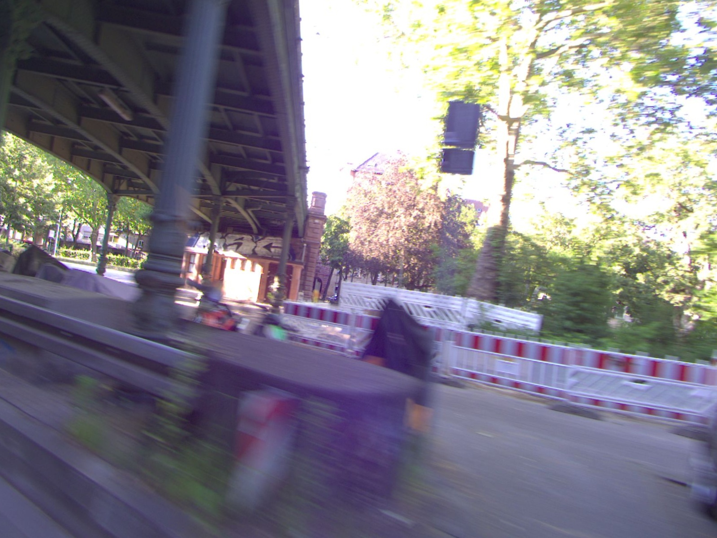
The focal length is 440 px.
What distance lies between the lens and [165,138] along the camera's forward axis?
11.9 feet

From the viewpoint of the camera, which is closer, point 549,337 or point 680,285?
point 549,337

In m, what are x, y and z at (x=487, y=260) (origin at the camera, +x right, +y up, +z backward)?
(4.22, 0.26, -14.65)

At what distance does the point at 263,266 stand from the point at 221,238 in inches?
342

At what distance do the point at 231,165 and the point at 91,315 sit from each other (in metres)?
14.0

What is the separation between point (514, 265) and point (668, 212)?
29.7 metres

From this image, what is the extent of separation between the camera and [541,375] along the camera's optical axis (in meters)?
11.0

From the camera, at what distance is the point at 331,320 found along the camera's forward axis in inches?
405

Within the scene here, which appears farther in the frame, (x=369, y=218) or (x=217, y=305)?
(x=369, y=218)

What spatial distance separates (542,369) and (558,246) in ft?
157

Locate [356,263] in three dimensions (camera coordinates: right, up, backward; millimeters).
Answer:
(-241, 460, -40135)

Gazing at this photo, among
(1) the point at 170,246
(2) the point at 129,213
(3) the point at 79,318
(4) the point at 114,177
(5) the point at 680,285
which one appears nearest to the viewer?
(1) the point at 170,246

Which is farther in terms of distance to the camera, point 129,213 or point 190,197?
point 129,213

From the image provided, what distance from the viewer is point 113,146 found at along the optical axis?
1628cm

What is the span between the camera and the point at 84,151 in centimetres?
1937

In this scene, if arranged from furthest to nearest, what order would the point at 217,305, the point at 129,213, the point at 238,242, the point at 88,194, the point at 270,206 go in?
the point at 129,213
the point at 88,194
the point at 238,242
the point at 270,206
the point at 217,305

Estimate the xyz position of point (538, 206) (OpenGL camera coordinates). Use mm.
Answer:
(7929, 2623, -19802)

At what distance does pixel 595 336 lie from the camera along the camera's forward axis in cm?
1171

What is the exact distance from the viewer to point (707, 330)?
1327 centimetres

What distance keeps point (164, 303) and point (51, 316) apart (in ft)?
2.80

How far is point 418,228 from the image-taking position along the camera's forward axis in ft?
120

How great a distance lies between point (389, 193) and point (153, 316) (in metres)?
35.4

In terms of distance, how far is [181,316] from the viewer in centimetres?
366
